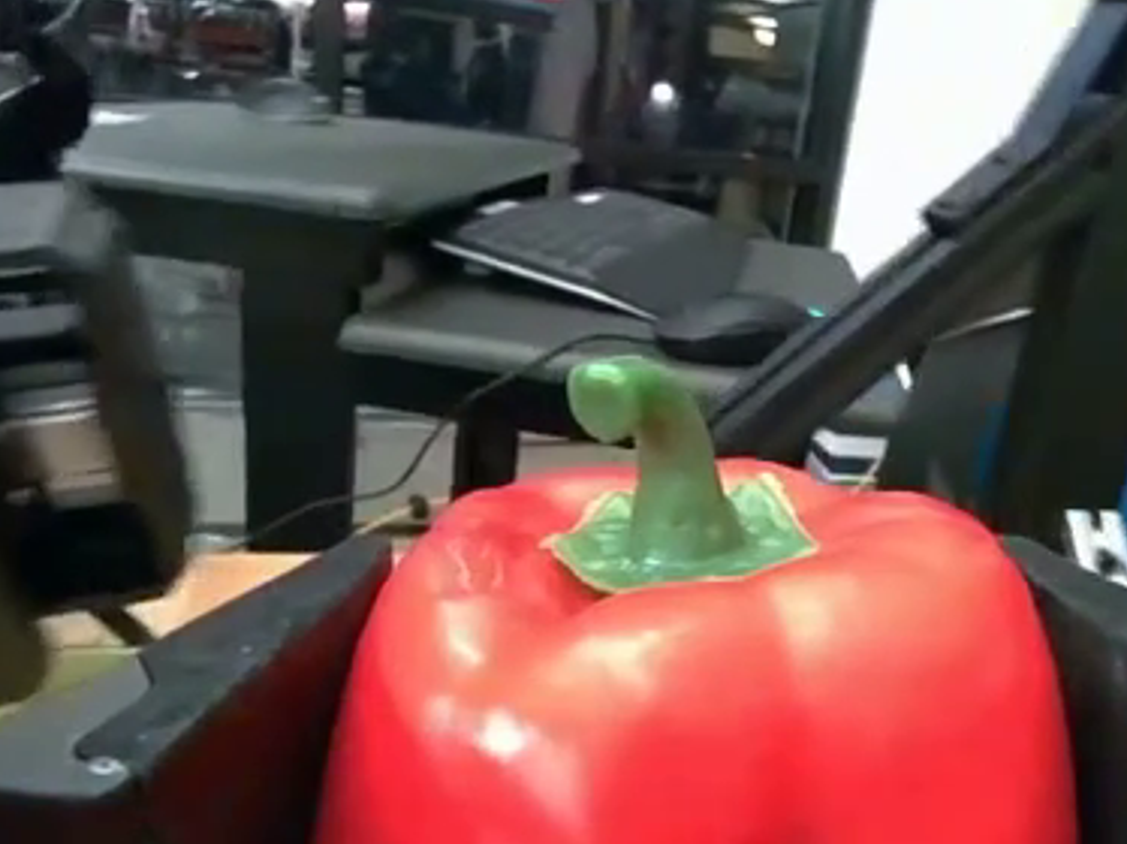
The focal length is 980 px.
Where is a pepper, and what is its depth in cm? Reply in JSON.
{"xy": [697, 733], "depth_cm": 7.1}
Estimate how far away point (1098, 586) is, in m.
0.091
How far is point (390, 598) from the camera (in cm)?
8.7
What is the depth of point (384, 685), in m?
0.078
